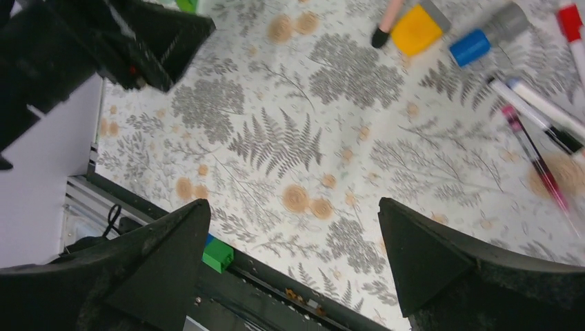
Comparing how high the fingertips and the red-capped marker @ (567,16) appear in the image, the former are lower.
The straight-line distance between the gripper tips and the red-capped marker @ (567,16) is 12.7 inches.
